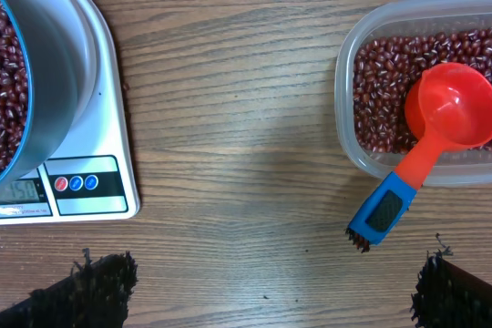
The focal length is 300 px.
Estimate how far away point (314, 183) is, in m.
0.275
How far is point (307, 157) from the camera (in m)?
0.271
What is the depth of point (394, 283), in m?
0.289
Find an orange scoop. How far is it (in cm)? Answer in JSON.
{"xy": [452, 104], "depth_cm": 22.3}
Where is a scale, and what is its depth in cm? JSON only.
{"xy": [79, 187], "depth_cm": 26.5}
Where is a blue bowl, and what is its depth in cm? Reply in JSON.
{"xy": [47, 56], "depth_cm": 18.0}
